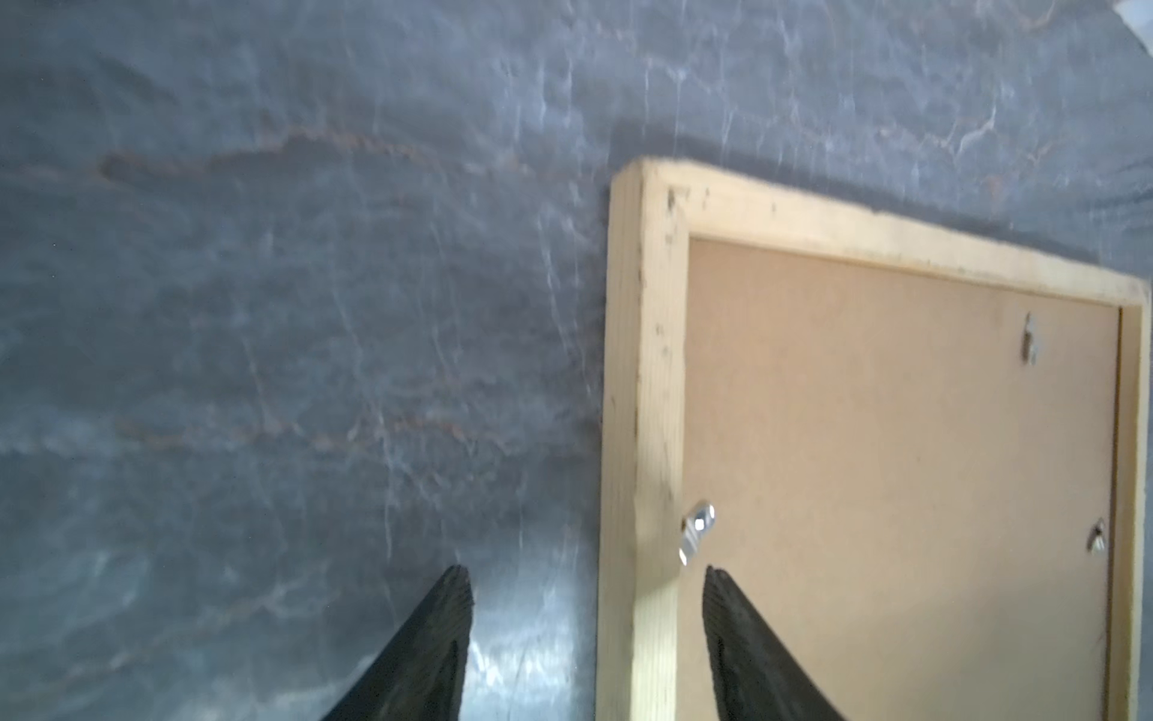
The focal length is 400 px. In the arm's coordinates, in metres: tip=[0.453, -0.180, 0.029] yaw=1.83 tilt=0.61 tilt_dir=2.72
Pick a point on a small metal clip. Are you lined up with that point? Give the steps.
Small metal clip: pixel (698, 521)
Going straight down, the gripper lands at: (557, 553)
Offset right in the image ~ 0.040 m
Offset up in the image ~ 0.006 m
Image right, in the arm's axes = (cos(yaw), sin(yaw)) = (cos(1.83), sin(1.83)) = (-0.256, 0.967)
Image up, in the arm's axes = (-sin(yaw), cos(yaw)) = (-0.967, -0.256)
Move = offset right * image right + offset up * image up = 0.040 * (-0.256, 0.967) + 0.006 * (-0.967, -0.256) = (-0.016, 0.037) m
Target = tip + move = (0.453, -0.180) + (-0.016, 0.037) = (0.437, -0.143) m
Distance to move = sqrt((-0.016)**2 + 0.037**2) = 0.040 m
Lined up (within 0.02 m)? 0.040 >= 0.02, so no
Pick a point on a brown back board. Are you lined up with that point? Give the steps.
Brown back board: pixel (826, 392)
Going straight down, the gripper lands at: (557, 553)
Offset right in the image ~ 0.093 m
Offset up in the image ~ 0.039 m
Image right, in the arm's axes = (cos(yaw), sin(yaw)) = (cos(1.83), sin(1.83)) = (-0.256, 0.967)
Image up, in the arm's axes = (-sin(yaw), cos(yaw)) = (-0.967, -0.256)
Move = offset right * image right + offset up * image up = 0.093 * (-0.256, 0.967) + 0.039 * (-0.967, -0.256) = (-0.062, 0.080) m
Target = tip + move = (0.453, -0.180) + (-0.062, 0.080) = (0.391, -0.100) m
Distance to move = sqrt((-0.062)**2 + 0.080**2) = 0.101 m
Lined up (within 0.02 m)? 0.101 >= 0.02, so no
